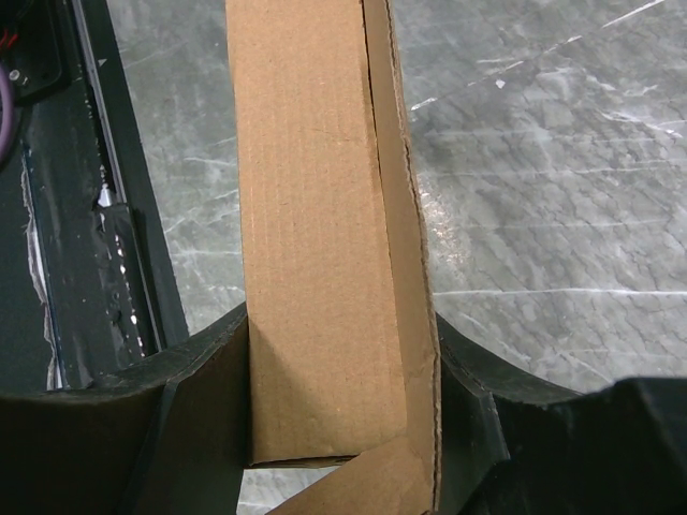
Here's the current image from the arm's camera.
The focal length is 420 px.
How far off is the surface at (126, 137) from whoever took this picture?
32.9cm
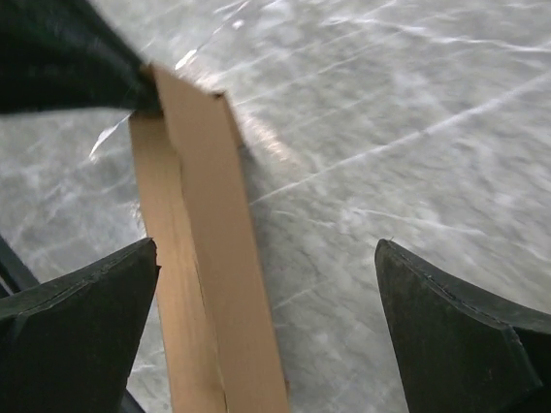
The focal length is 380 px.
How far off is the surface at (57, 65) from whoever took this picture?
15.5cm
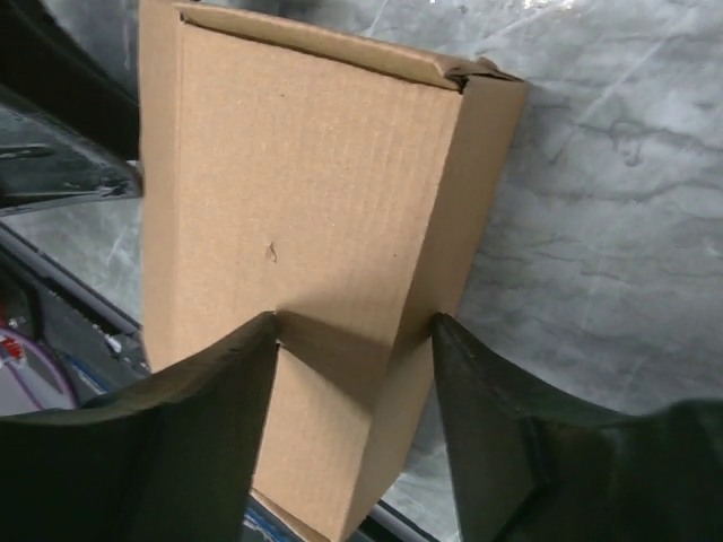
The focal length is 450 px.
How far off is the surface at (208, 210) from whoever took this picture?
15.0cm
